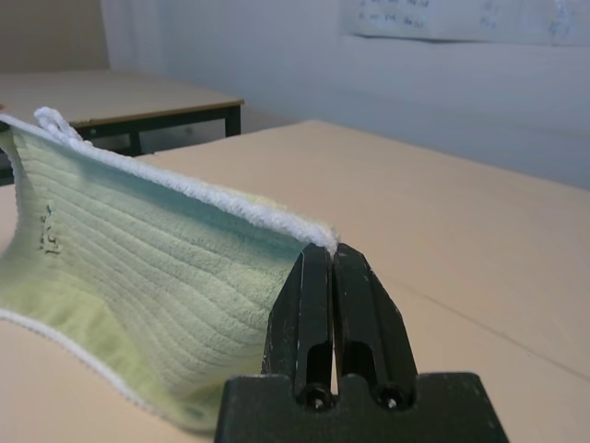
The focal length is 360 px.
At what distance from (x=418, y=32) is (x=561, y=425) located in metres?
1.196

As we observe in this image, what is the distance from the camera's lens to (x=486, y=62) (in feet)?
3.497

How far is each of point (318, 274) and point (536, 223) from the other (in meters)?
0.684

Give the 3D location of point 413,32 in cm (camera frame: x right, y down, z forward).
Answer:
(40.4, -63.9, 119.0)

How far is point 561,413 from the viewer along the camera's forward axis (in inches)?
12.38

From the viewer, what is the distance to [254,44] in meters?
1.769

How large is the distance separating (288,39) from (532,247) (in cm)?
141.5

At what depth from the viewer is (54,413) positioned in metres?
0.286

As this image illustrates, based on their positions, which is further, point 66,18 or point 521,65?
point 66,18

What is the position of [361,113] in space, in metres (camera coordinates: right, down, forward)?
(0.281, -0.444, 1.446)

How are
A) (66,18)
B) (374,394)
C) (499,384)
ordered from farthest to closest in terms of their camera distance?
(66,18) > (499,384) > (374,394)

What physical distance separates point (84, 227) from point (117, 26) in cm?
302.8

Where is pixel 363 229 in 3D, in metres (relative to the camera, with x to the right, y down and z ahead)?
(0.115, 0.006, 0.582)

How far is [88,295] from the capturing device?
36.2 cm

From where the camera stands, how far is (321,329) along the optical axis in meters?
0.082

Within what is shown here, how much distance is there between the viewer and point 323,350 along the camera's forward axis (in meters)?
0.079

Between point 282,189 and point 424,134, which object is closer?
point 282,189

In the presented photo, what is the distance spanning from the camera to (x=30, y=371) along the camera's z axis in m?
0.318

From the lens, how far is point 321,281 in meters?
0.098

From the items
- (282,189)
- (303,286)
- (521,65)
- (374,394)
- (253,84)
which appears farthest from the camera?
(253,84)

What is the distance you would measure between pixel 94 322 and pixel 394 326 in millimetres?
340

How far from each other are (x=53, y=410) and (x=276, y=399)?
0.317 metres

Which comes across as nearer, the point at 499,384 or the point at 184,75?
the point at 499,384
